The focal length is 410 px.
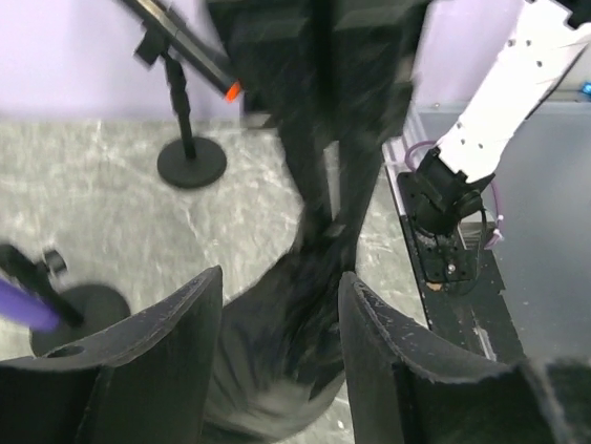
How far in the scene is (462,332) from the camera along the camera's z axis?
535mm

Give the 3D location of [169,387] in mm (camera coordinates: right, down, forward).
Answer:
(-28, 36, 89)

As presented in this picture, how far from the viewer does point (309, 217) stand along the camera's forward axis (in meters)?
0.163

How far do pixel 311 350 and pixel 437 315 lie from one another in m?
0.417

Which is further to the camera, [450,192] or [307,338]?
[450,192]

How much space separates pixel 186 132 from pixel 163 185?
0.307 ft

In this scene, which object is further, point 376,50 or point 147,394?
point 376,50

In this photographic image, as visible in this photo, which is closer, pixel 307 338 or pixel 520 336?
pixel 307 338

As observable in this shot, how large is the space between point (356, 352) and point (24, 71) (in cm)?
78.3

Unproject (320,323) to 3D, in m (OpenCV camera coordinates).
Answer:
(0.011, 0.044, 0.176)

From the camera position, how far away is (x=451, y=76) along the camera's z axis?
0.769 meters

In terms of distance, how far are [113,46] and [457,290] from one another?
2.101 ft

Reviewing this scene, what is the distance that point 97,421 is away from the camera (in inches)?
2.27

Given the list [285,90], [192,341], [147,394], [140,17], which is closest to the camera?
[147,394]

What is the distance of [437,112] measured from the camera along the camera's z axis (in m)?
0.785

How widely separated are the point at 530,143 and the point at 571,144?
82 mm

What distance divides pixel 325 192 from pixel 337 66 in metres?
0.048

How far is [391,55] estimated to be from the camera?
0.122m

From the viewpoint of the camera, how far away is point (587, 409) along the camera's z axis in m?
0.031

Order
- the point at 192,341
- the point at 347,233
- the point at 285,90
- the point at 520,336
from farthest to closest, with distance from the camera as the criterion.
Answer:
the point at 520,336
the point at 347,233
the point at 285,90
the point at 192,341

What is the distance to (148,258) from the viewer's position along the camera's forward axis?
570mm

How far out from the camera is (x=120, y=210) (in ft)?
2.012

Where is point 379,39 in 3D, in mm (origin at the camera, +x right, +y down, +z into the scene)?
(24, -52, 118)
